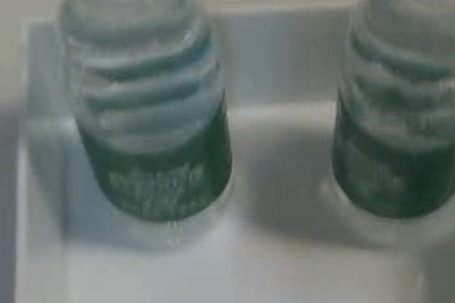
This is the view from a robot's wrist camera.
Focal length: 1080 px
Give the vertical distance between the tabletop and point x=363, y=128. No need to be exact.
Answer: 4 in
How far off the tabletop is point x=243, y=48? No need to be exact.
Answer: 2 in
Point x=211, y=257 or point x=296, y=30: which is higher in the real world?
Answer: point x=296, y=30
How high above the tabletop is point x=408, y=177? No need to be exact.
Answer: 3 in
